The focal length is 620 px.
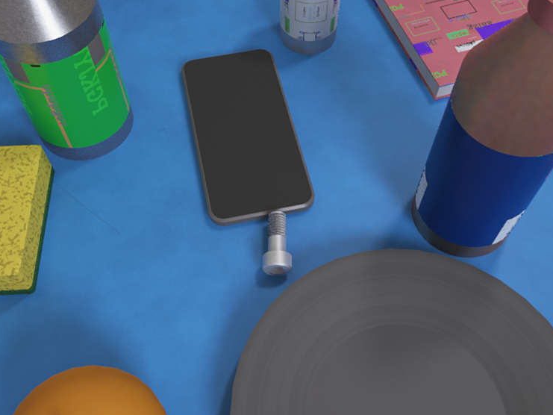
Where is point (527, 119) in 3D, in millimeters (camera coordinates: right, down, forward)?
(117, -41, 288)

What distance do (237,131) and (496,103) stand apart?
0.663 feet

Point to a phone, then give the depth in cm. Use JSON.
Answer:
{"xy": [245, 138], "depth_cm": 44.1}

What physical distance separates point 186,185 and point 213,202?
2.9 centimetres

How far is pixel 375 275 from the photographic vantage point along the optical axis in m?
0.376

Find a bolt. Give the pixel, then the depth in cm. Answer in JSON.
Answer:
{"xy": [277, 247], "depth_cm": 38.8}

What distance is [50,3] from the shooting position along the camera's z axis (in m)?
0.342

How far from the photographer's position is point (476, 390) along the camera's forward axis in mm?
352

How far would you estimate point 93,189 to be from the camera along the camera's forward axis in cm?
42.8

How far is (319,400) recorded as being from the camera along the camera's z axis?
349 millimetres

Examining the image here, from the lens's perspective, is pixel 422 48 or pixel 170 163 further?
pixel 422 48

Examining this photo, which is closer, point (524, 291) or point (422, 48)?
point (524, 291)

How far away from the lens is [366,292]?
1.230 ft

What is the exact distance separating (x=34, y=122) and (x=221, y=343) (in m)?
0.197

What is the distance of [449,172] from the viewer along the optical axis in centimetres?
34.5

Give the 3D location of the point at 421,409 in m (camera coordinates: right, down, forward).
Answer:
(0.082, 0.114, 0.347)

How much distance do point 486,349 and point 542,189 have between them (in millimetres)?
132

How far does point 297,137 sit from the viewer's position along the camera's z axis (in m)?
0.443
